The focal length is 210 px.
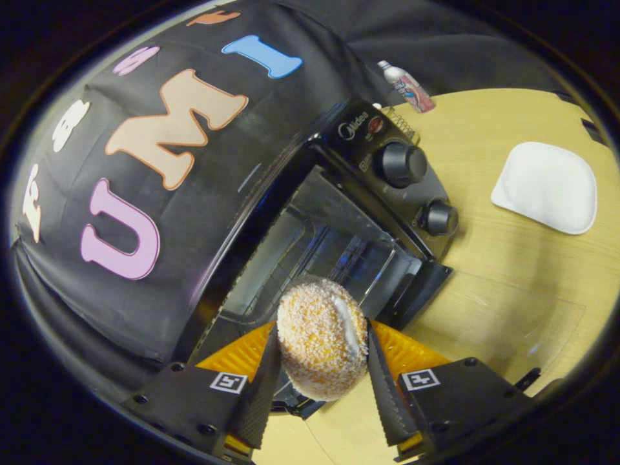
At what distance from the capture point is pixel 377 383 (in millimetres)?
69

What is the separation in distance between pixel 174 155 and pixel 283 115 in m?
0.340

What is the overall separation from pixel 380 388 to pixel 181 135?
0.654 metres

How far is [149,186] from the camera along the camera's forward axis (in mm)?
438

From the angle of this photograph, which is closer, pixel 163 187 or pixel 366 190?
pixel 366 190

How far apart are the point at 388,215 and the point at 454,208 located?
6.6 cm

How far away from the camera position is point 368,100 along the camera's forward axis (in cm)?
64.5

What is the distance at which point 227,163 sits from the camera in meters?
0.523

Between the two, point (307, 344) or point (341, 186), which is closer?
point (307, 344)

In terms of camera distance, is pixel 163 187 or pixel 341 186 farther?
pixel 163 187

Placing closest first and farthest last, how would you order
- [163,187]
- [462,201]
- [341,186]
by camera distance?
[341,186], [462,201], [163,187]

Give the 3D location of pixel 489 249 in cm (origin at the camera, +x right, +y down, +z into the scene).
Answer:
(18.7, 1.8, 16.3)

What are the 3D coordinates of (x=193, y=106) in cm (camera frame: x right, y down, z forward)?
(-33.4, -40.5, 42.1)

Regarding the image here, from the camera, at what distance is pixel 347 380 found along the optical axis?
86mm

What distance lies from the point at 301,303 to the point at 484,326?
16.9cm

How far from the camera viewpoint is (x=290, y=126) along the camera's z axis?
1.855 ft

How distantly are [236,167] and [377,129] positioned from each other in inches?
19.94

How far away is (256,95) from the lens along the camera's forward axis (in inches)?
19.31

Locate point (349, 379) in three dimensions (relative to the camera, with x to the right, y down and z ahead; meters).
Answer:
(0.020, 0.091, 0.087)

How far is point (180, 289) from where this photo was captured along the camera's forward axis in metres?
0.541

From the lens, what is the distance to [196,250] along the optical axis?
54.2cm

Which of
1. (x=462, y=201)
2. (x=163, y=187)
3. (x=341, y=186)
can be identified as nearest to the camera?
(x=341, y=186)

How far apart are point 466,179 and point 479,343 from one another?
0.240m
